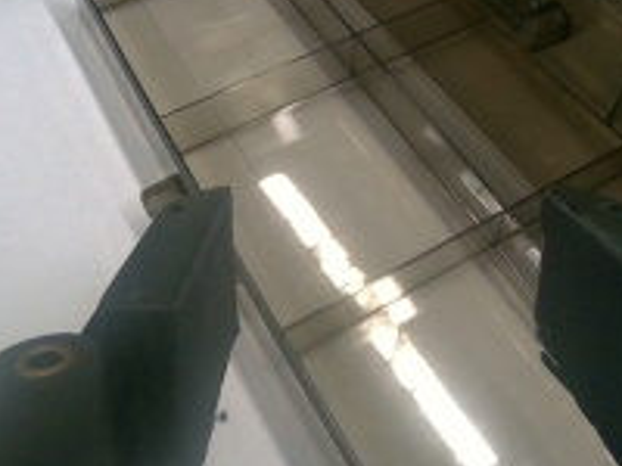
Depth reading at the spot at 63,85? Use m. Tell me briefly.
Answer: 0.215 metres or so.
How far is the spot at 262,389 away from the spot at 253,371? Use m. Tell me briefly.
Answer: Looks like 0.005 metres.
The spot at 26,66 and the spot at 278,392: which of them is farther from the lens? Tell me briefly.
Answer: Looks like the spot at 26,66.
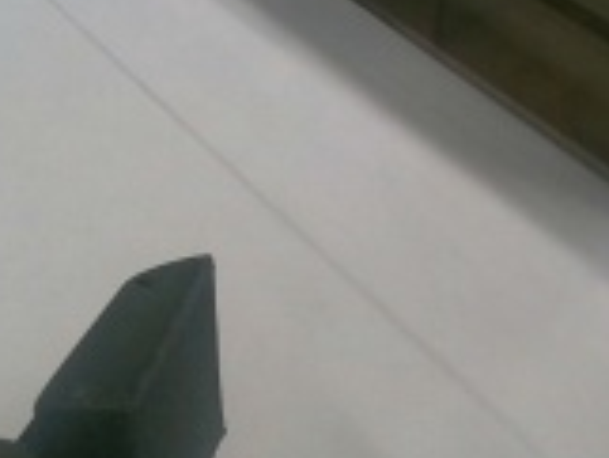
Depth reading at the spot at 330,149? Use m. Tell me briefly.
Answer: 0.205 metres or so.
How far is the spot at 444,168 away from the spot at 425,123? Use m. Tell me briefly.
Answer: Looks like 0.016 metres.
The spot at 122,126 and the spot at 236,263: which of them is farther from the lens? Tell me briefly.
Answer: Looks like the spot at 122,126.
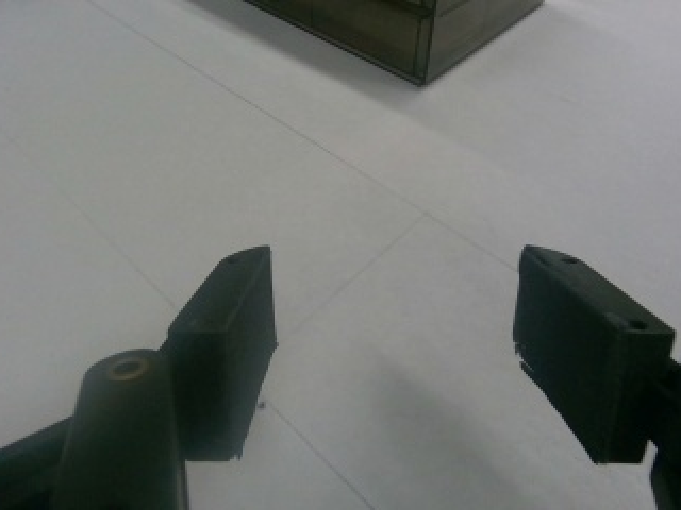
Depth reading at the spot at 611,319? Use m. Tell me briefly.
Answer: 0.069 metres or so.
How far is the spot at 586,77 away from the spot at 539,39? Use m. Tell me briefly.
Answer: Looks like 0.041 metres.
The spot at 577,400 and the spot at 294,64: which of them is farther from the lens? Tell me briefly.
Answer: Looks like the spot at 294,64.
